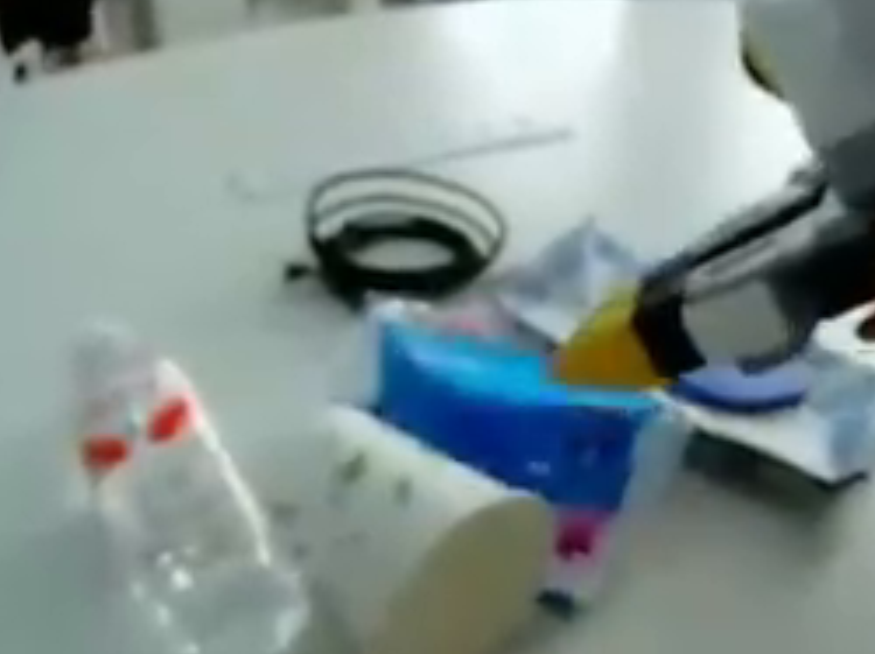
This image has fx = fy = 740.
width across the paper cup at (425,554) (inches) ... 3.4
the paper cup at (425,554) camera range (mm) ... 196
